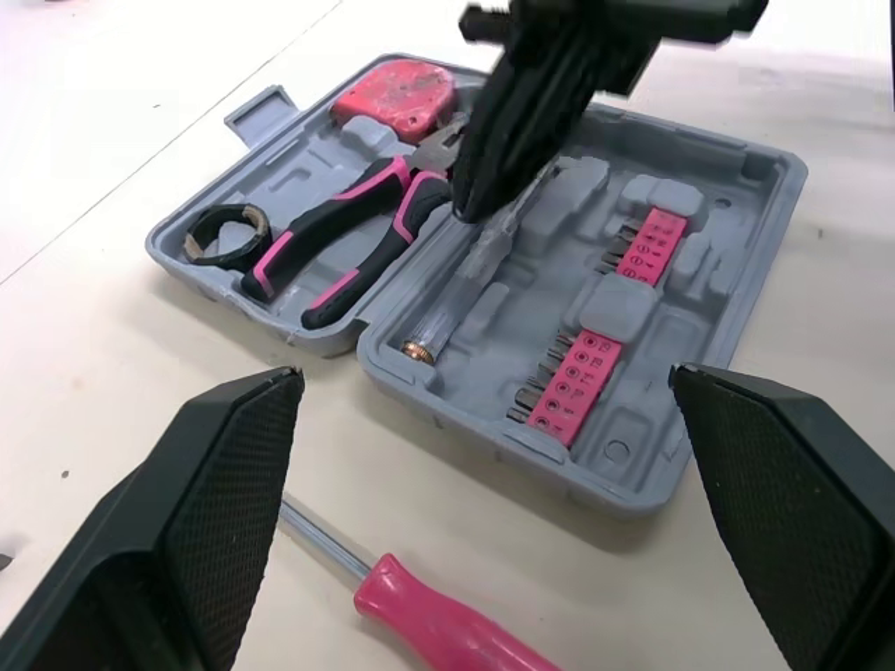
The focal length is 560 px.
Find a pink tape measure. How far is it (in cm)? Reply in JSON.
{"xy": [397, 97], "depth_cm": 31.6}
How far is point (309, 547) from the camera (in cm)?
18.5
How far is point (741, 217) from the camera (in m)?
0.25
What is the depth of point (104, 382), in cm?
24.1
